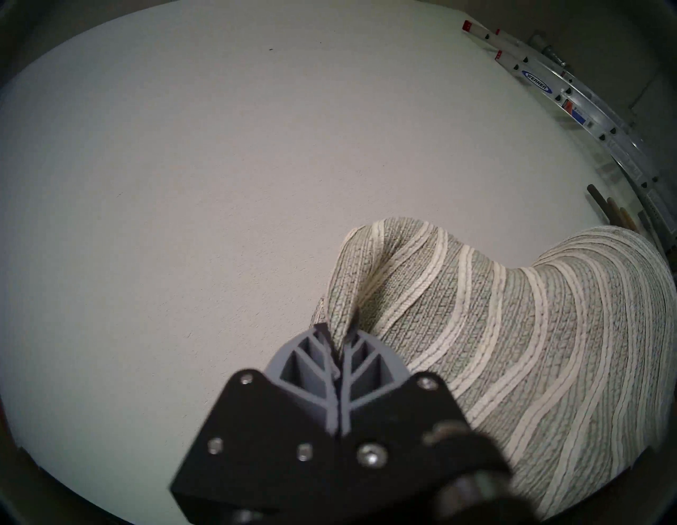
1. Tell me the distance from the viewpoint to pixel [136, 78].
69.3 cm
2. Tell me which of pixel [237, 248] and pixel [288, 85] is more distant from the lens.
Pixel [288, 85]
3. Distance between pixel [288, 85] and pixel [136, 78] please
51.9 cm
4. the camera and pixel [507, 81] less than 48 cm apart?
No
